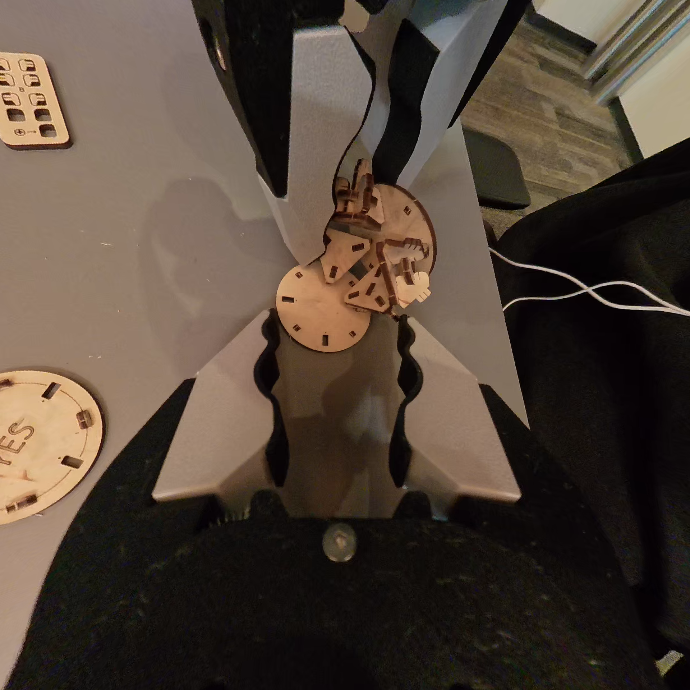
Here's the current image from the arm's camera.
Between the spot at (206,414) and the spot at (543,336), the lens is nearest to the spot at (206,414).
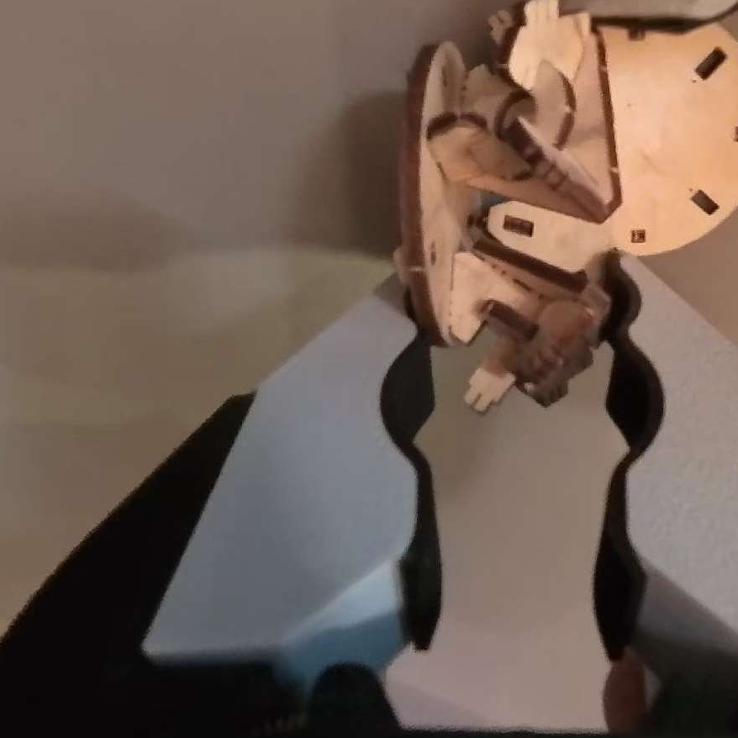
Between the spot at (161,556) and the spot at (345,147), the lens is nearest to the spot at (161,556).
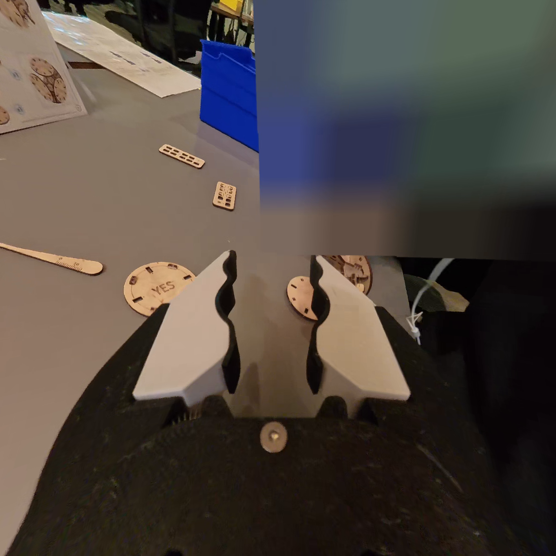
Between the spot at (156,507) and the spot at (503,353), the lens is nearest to the spot at (156,507).
